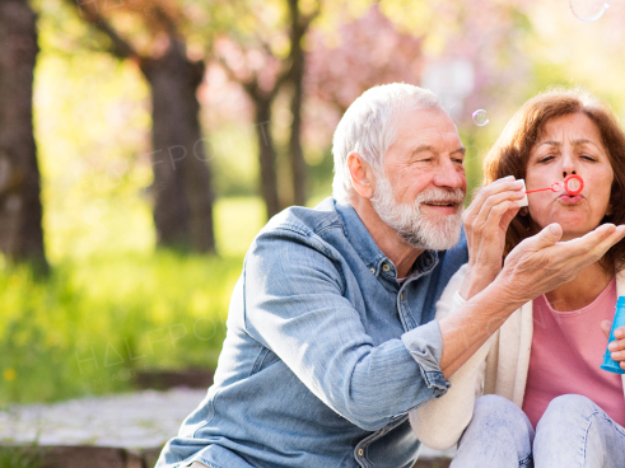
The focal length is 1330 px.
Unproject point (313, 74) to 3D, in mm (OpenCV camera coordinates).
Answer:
(33, -3168, 26476)

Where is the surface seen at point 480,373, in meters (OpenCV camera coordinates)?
(0.37, 0.31, 2.91)

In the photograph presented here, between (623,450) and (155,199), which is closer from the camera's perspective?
(623,450)

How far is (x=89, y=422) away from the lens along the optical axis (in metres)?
5.53

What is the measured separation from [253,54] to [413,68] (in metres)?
7.02

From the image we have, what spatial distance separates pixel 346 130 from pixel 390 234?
0.26 metres

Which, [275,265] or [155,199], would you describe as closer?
[275,265]

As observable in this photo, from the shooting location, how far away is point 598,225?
2.97 m

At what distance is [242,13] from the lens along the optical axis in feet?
52.6

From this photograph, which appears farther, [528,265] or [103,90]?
[103,90]

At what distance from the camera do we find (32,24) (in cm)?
1034

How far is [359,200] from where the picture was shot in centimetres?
304

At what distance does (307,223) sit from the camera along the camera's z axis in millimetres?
2940

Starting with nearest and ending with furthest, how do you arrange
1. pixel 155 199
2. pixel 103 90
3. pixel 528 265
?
1. pixel 528 265
2. pixel 155 199
3. pixel 103 90

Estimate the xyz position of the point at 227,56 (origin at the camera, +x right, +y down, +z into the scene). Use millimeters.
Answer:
(-1315, -2748, 20723)

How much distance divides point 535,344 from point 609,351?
434 mm

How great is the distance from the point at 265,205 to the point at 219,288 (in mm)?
7989

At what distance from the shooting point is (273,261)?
2.86 metres

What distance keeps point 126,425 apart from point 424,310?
2610 mm

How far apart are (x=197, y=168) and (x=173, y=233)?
35.3 inches

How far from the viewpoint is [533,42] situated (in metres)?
39.9

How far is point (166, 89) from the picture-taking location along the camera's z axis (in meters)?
15.6

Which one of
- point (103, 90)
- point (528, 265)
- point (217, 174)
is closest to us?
point (528, 265)
